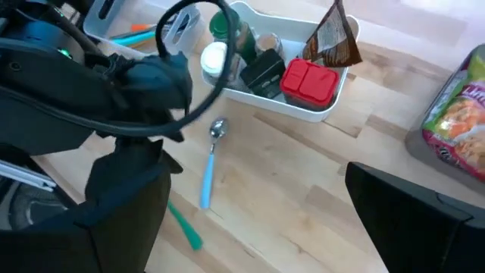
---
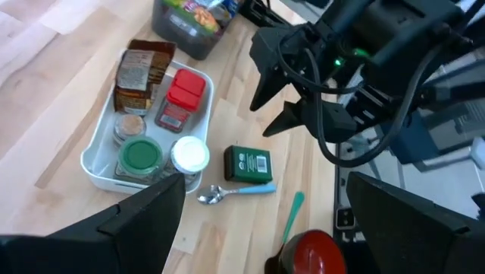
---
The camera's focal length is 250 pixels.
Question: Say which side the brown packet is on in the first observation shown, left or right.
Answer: right

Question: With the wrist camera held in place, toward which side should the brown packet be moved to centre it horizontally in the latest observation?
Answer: right

